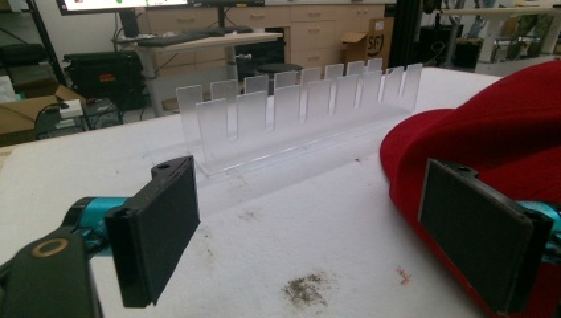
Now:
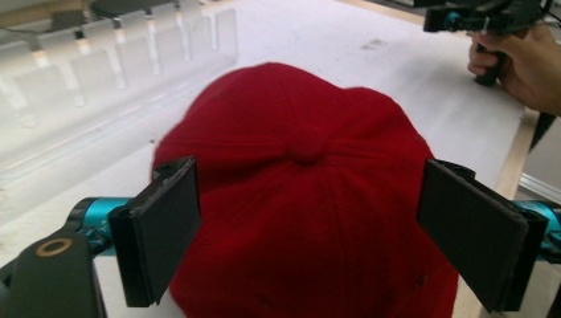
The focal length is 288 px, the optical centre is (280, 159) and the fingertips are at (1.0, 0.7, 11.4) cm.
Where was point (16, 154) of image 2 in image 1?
[250, 154]
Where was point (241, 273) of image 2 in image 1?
out of view
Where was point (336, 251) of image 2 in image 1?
out of view
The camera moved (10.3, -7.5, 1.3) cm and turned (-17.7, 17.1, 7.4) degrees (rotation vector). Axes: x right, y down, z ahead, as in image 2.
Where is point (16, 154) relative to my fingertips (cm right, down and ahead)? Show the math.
Match in image 1: (250, 154)
Lens distortion: small
Corrected for the turn = (250, 154) rotated by (17.7, -17.1, -7.4) degrees = (146, 67)
Disparity in x = 146 - 16 = 130 px
Pixels from centre = 146 - 280 = -134 px
Depth = (focal length · move right - pixels from centre · move ahead) / disparity = (288 · 10.3 - (-134) · 1.3) / 130 = (2966.4 - (-174.2)) / 130 = 3140.6 / 130 = 24.2 cm
Right of the camera ≈ -22.4 cm
Down from the camera ≈ -0.4 cm
From the fingertips = (right, down, depth) - fingertips = (-22.4, -0.4, 24.2) - (1.0, 0.7, 11.4) = (-23.4, -1.1, 12.8) cm
Is that point where the fingertips would close? no
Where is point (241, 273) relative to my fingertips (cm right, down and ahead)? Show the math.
Match in image 1: out of view, so can't triangulate
Estimated depth ≈ 11.8 cm
Right of the camera = (x - centre x) · depth / focal length = (241 - 280) · 11.8 / 288 = -1.6 cm
Down from the camera = (y - centre y) · depth / focal length = (273 - 159) · 11.8 / 288 = 4.7 cm
From the fingertips = (right, down, depth) - fingertips = (-1.6, 4.7, 11.8) - (1.0, 0.7, 11.4) = (-2.6, 4.0, 0.4) cm
Is that point where the fingertips would close? no
